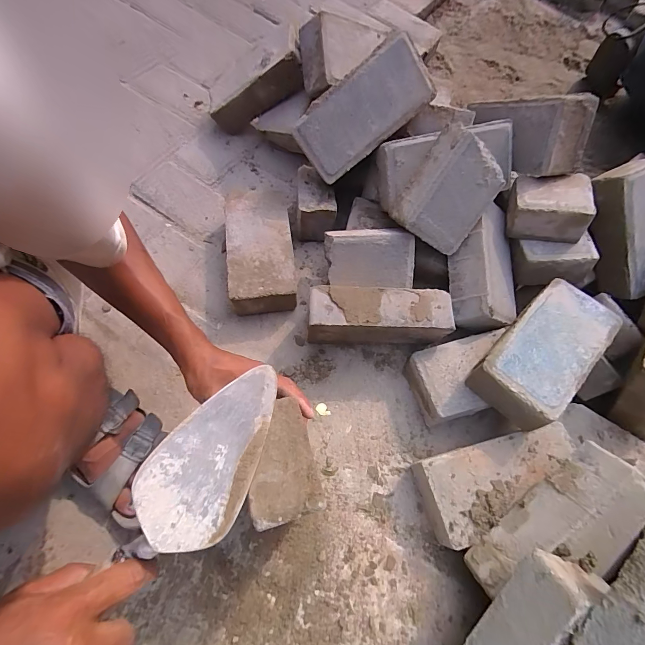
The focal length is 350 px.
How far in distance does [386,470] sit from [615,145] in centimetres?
104.2

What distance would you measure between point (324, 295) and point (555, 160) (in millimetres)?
394

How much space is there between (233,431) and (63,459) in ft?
0.458

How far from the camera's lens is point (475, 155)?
18.79 inches

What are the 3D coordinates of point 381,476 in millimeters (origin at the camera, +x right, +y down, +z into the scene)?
(86, 224, 511)

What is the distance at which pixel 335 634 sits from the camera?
1.400ft

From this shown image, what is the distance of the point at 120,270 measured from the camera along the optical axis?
0.368m

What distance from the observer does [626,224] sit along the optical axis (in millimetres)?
546

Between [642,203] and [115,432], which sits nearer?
[115,432]

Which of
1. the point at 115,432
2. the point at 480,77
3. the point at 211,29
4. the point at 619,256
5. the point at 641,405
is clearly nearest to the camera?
the point at 115,432

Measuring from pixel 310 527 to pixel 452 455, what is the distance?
215 mm

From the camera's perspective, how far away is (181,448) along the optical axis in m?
0.276

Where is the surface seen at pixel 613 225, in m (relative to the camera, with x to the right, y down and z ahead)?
(0.460, -0.153, 0.556)

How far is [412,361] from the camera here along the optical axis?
536mm

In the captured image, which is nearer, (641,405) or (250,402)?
(250,402)

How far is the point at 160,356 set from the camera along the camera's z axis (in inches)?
21.41

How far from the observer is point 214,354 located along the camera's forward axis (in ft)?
1.283

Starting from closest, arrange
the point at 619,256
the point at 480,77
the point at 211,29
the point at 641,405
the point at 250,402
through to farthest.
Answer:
the point at 250,402 → the point at 641,405 → the point at 619,256 → the point at 211,29 → the point at 480,77

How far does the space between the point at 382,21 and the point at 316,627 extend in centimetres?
130.4

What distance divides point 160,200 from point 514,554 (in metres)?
0.747

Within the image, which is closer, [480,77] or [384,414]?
[384,414]

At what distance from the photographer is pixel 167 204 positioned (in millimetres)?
648

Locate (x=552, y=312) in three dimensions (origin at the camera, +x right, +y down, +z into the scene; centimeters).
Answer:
(32.1, -1.4, 49.1)
